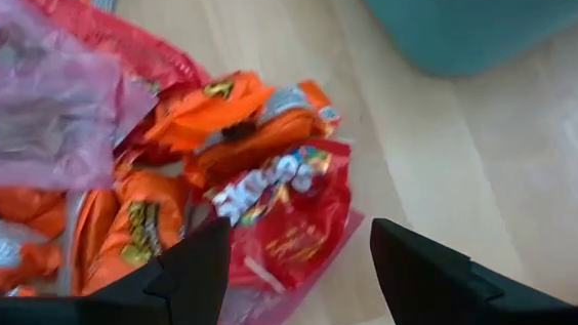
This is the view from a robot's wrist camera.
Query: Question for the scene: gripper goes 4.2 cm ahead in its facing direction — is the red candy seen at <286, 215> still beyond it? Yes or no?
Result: no
